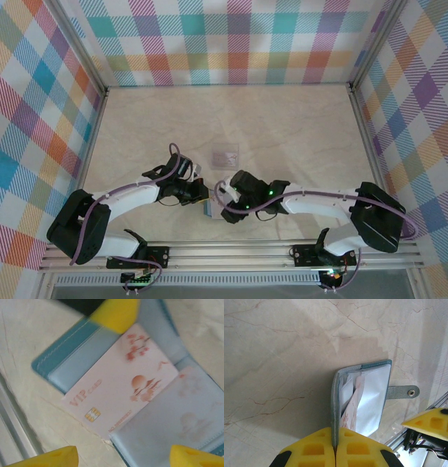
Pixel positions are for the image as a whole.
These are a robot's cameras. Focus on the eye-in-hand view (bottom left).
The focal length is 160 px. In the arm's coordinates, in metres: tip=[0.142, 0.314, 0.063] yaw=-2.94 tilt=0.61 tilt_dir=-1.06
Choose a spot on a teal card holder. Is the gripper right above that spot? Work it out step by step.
Teal card holder: pixel (202, 430)
Going straight down, the gripper lands at: (132, 442)
Error right in the picture ≈ 0.055 m
Error up in the picture ≈ 0.009 m
Picture right, in the arm's axes = (cos(yaw), sin(yaw)) = (cos(-2.94), sin(-2.94)) = (-0.980, -0.200)
Picture up, in the arm's axes = (-sin(yaw), cos(yaw)) = (0.200, -0.980)
Move = error right × picture right + error up × picture up = 0.055 × (-0.980, -0.200) + 0.009 × (0.200, -0.980) = (-0.052, -0.020) m
Goal = tip + move = (0.142, 0.314) + (-0.052, -0.020) = (0.090, 0.294) m
Distance to move = √((-0.052)² + (-0.020)²) = 0.056 m
Lined up (within 0.02 m)? 0.056 ≥ 0.02, so no
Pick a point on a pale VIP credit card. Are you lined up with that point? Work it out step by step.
Pale VIP credit card: pixel (114, 392)
Going straight down, the gripper lands at: (132, 442)
Error right in the picture ≈ -0.011 m
Error up in the picture ≈ 0.040 m
Picture right, in the arm's axes = (cos(yaw), sin(yaw)) = (cos(-2.94), sin(-2.94)) = (-0.980, -0.200)
Picture up, in the arm's axes = (-sin(yaw), cos(yaw)) = (0.200, -0.980)
Move = error right × picture right + error up × picture up = -0.011 × (-0.980, -0.200) + 0.040 × (0.200, -0.980) = (0.019, -0.037) m
Goal = tip + move = (0.142, 0.314) + (0.019, -0.037) = (0.161, 0.277) m
Distance to move = √(0.019² + (-0.037)²) = 0.042 m
Lined up (within 0.02 m)? 0.042 ≥ 0.02, so no
